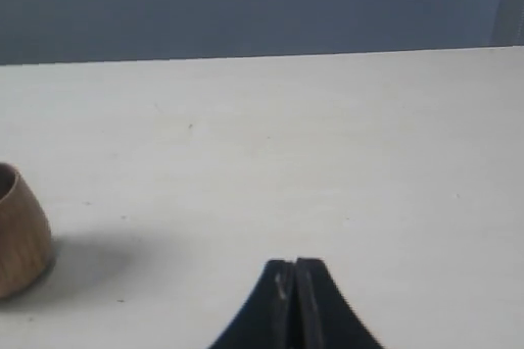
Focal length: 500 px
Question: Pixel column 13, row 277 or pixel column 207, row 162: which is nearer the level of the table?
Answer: Pixel column 207, row 162

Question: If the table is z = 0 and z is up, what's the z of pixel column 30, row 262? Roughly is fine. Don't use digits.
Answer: Three centimetres

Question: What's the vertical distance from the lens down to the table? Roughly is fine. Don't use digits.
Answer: Twenty-seven centimetres

